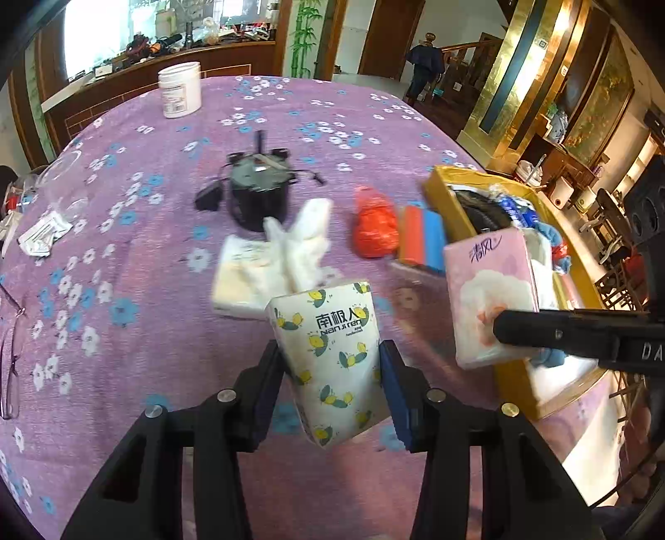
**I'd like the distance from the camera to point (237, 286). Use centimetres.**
16.5 cm

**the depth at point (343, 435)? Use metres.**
0.102 m

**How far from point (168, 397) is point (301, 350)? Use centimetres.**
12.3 cm

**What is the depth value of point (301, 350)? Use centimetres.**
10.3 cm

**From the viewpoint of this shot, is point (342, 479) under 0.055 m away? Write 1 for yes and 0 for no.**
0

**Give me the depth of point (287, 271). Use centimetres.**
16.7 cm

